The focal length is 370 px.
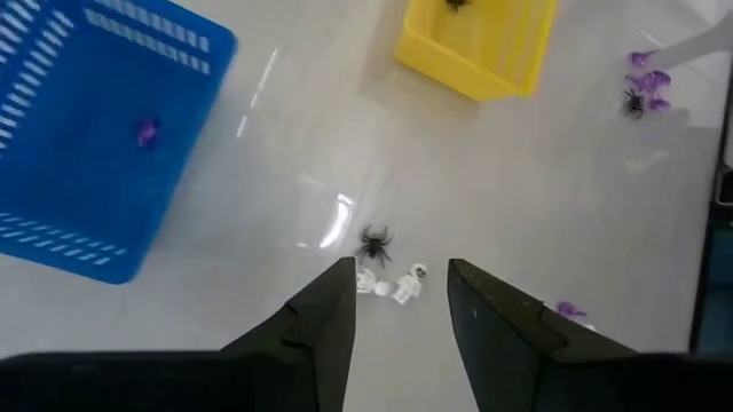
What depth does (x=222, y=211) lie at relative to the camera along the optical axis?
0.850 feet

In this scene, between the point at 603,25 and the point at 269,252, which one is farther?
the point at 603,25

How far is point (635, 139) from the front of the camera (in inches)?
15.36

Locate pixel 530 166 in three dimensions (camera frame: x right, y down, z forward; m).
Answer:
(0.150, -0.041, 0.344)

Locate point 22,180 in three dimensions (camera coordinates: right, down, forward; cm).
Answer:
(-21.0, -1.8, 22.2)

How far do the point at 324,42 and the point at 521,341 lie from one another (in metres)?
0.281

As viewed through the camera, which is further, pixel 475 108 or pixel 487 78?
pixel 475 108

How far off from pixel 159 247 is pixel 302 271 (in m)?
0.097

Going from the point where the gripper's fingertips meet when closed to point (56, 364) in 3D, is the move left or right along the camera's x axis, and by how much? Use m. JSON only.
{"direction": "left", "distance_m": 0.040}

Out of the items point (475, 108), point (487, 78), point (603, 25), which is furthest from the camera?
point (603, 25)

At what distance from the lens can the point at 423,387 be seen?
29.6 cm

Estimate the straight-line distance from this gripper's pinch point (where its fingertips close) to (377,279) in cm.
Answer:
18.4

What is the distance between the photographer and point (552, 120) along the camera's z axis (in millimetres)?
357

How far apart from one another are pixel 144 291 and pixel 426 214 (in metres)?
0.211

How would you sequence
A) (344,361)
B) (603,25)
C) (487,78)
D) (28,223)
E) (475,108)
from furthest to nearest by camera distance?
1. (603,25)
2. (475,108)
3. (487,78)
4. (28,223)
5. (344,361)

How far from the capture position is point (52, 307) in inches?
8.85

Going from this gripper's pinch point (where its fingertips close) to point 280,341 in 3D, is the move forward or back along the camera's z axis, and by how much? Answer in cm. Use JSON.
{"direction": "back", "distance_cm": 4.9}

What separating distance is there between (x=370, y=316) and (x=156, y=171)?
18.3cm

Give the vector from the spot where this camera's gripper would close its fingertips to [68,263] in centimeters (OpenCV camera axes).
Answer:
(-16.1, 0.8, 7.4)

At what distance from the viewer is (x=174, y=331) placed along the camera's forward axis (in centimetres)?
24.4

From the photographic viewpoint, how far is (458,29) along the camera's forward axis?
327 millimetres

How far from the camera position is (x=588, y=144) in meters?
0.369

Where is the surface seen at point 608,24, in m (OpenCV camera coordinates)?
(0.254, -0.197, 0.390)

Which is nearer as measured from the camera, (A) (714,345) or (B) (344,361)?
(B) (344,361)

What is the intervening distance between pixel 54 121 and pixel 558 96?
16.05 inches

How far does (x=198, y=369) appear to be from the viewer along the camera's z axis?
3.5cm

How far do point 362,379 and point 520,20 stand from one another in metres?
0.329
